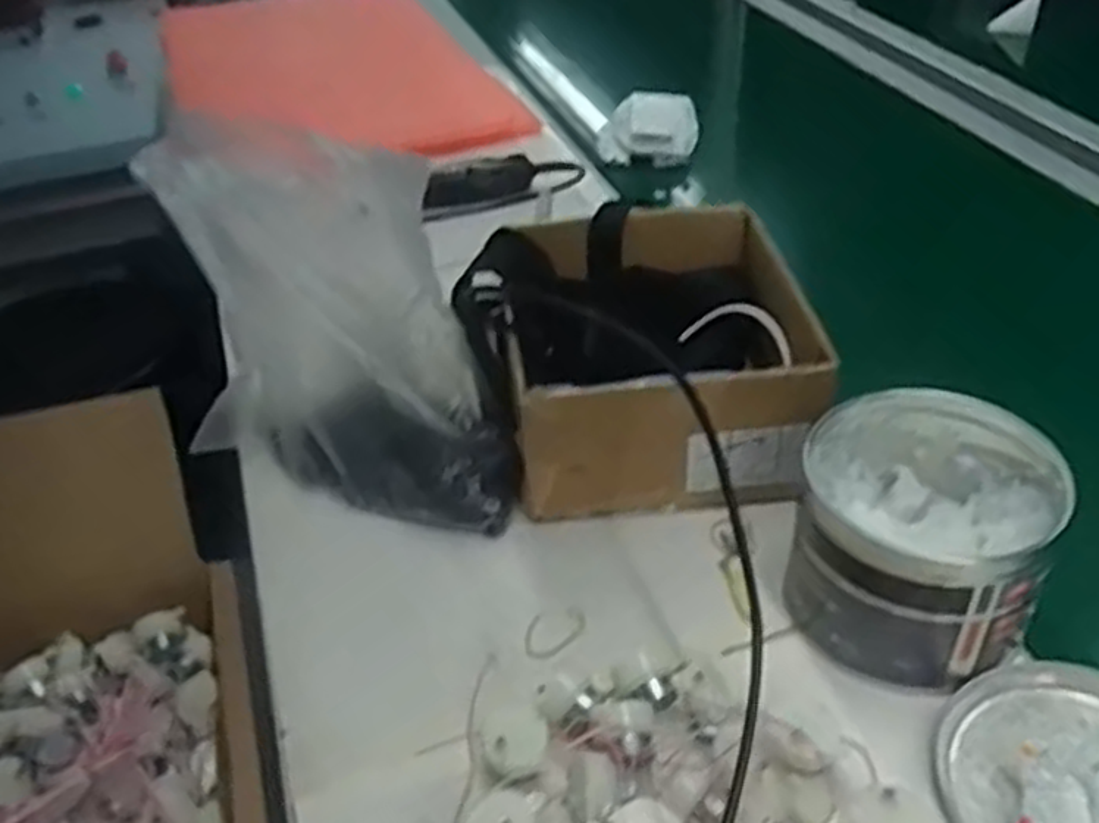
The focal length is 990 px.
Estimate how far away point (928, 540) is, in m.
0.481
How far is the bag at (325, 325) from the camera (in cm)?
64.9
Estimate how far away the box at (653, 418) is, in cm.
67.4
